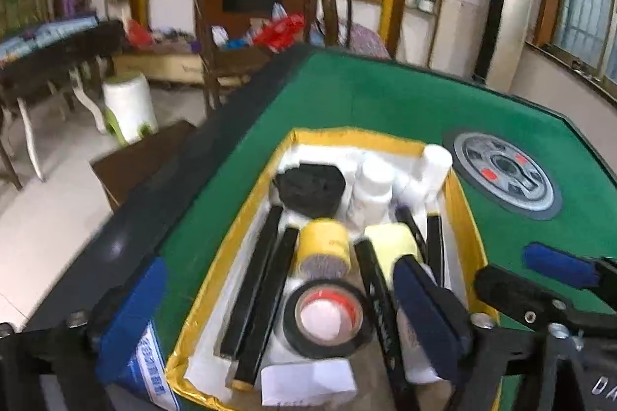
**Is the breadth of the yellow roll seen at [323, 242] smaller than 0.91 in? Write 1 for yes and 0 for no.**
0

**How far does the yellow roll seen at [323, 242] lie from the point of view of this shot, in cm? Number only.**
21.1

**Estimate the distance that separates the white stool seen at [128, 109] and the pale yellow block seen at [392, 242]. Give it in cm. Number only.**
173.7

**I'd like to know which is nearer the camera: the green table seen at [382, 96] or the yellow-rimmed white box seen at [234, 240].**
yellow-rimmed white box

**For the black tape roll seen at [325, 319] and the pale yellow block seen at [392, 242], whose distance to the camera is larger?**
pale yellow block

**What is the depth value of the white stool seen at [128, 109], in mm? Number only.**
1605

